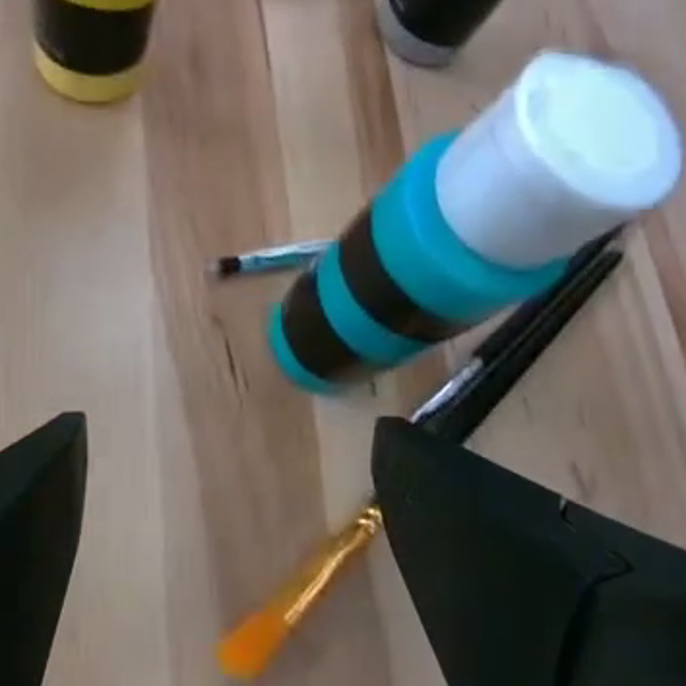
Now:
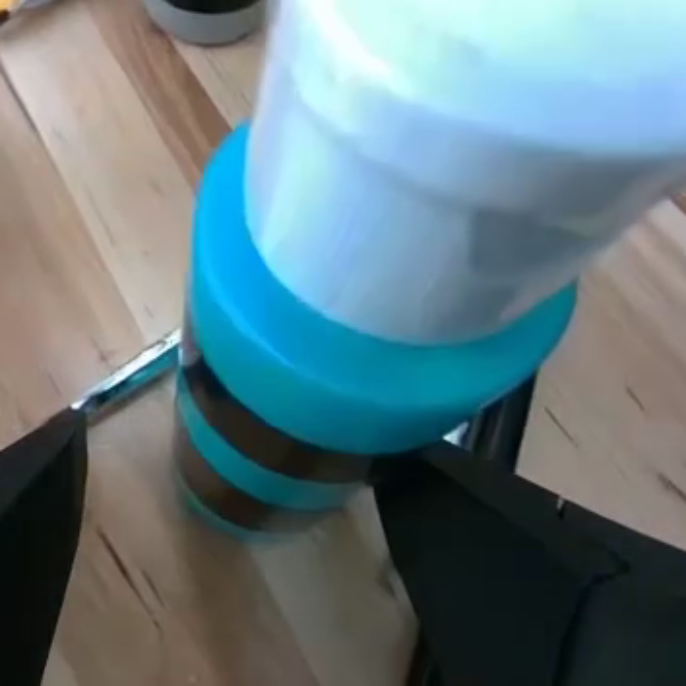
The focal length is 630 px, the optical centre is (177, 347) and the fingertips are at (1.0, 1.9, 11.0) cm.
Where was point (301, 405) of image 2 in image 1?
[423, 279]
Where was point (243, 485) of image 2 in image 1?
[341, 331]
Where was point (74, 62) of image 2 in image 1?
[311, 29]
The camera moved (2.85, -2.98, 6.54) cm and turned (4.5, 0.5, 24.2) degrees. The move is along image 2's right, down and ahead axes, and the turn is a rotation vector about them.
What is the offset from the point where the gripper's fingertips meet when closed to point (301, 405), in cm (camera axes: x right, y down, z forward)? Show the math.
Same point in image 1: (423, 279)
Lens distortion: small
With the camera's turn undone = (423, 279) rotated by (-4.5, -0.5, -24.2) degrees = (376, 235)
Parallax in y = 235 − 405 = -170 px
Pixels from centre = 235 − 347 = -112 px
Depth = (focal length × move down − pixels from centre × move ahead) ÷ parallax = (630 × (-2.98) − (-112) × 6.54) ÷ (-170) = (-1877.4 − (-732.48)) ÷ (-170) = -1144.92 ÷ (-170) = 6.7 cm
Right of the camera = (x − centre x) × depth ÷ focal length = (301 − 177) × 6.7 ÷ 630 = 1.3 cm
Down from the camera = (y − centre y) × depth ÷ focal length = (405 − 347) × 6.7 ÷ 630 = 0.6 cm
Offset = (right, down, depth) − fingertips = (1.3, 0.6, 6.7) − (1.0, 1.9, 11.0) = (0.3, -1.3, -4.3) cm
Between the fingers? no
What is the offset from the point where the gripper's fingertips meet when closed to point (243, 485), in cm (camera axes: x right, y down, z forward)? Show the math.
Same point in image 1: (341, 331)
Lens distortion: small
With the camera's turn undone = (341, 331) rotated by (-4.5, -0.5, -24.2) degrees = (324, 315)
Parallax in y = 315 − 485 = -170 px
Pixels from centre = 315 − 347 = -32 px
Depth = (focal length × move down − pixels from centre × move ahead) ÷ parallax = (630 × (-2.98) − (-32) × 6.54) ÷ (-170) = (-1877.4 − (-209.28)) ÷ (-170) = -1668.12 ÷ (-170) = 9.8 cm
Right of the camera = (x − centre x) × depth ÷ focal length = (243 − 177) × 9.8 ÷ 630 = 1.0 cm
Down from the camera = (y − centre y) × depth ÷ focal length = (485 − 347) × 9.8 ÷ 630 = 2.1 cm
Offset = (right, down, depth) − fingertips = (1.0, 2.1, 9.8) − (1.0, 1.9, 11.0) = (0.0, 0.2, -1.2) cm
Between the fingers? yes
